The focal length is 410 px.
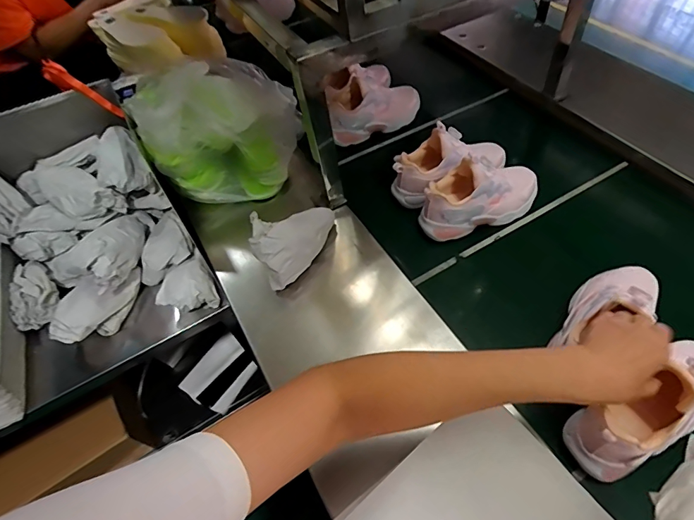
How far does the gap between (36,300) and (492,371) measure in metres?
0.68

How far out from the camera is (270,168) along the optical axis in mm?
731

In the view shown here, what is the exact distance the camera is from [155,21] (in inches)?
37.93

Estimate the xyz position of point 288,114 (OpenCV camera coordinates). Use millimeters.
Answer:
(-97, -250, 709)

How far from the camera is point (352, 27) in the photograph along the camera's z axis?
0.51 metres

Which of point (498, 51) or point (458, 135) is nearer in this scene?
point (458, 135)

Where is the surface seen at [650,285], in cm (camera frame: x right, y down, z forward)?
(40.4, 3.4, 51.2)

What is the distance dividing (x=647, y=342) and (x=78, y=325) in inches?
28.23

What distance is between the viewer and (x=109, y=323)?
657 mm

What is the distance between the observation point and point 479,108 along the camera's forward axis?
0.91m

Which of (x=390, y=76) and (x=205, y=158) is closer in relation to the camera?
(x=205, y=158)

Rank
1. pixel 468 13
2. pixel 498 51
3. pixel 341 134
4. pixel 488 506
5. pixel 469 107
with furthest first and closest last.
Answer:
pixel 498 51 > pixel 469 107 > pixel 341 134 > pixel 468 13 > pixel 488 506

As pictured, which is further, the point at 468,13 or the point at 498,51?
the point at 498,51

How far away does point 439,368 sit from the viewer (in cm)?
35.9

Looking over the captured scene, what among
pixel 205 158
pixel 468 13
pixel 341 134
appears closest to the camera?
pixel 468 13

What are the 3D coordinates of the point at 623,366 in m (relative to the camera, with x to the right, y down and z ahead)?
(0.247, 0.095, 0.346)

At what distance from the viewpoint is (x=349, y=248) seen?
0.83 meters

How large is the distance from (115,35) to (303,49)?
0.75 metres

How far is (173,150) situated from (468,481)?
61.2cm

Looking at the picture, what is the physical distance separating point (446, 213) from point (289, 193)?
302 millimetres

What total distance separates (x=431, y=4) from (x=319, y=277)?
1.395 feet

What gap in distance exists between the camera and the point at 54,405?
617 millimetres

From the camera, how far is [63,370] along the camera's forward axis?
0.65m
